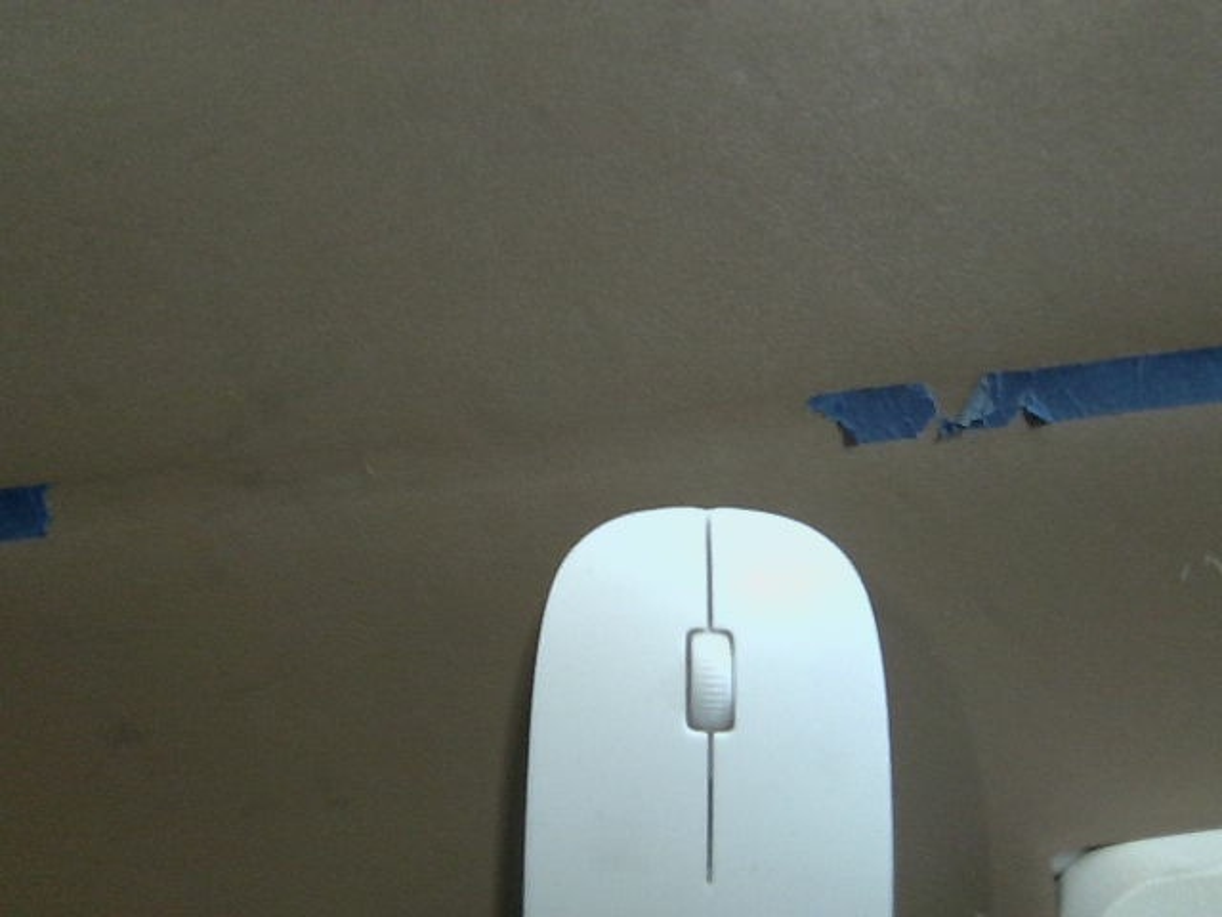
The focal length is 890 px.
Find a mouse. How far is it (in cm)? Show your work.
Location: (711, 740)
Edge pixels: (531, 711), (886, 711)
Size in pixels = 886 − 531 = 355 px
Real size ≈ 5.6 cm
Depth = focal length × real size / size in pixels = 890 × 5.6 / 355 = 14.0 cm
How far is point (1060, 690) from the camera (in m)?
0.157
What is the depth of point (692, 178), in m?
0.162
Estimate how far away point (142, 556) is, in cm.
16.5
